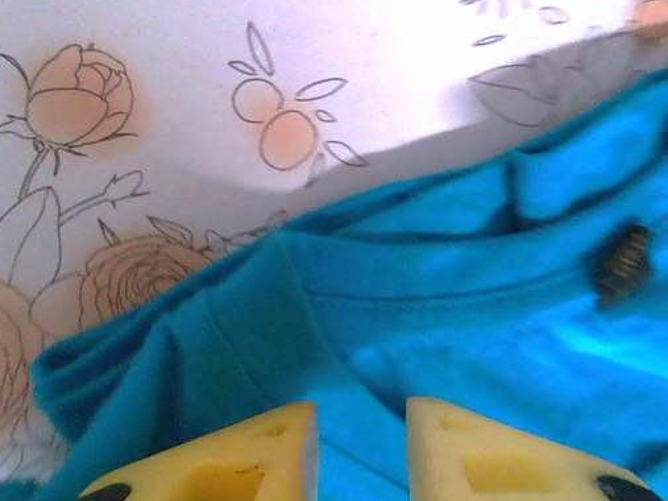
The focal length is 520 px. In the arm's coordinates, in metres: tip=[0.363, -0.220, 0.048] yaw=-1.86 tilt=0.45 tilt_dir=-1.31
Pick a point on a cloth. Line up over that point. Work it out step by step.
Cloth: pixel (519, 302)
Going straight down, the gripper lands at: (340, 394)
Error right in the image ≈ 0.043 m
Error up in the image ≈ 0.014 m
Image right, in the arm's axes = (cos(yaw), sin(yaw)) = (cos(-1.86), sin(-1.86)) = (-0.285, -0.958)
Image up, in the arm's axes = (-sin(yaw), cos(yaw)) = (0.958, -0.285)
Move = error right · image right + error up · image up = 0.043 · (-0.285, -0.958) + 0.014 · (0.958, -0.285) = (0.001, -0.045) m
New position = tip + move = (0.363, -0.220) + (0.001, -0.045) = (0.364, -0.265) m
Length of the move = √(0.001² + (-0.045)²) = 0.045 m
Lined up to begin with (within 0.02 m)? 0.045 ≥ 0.02, so no
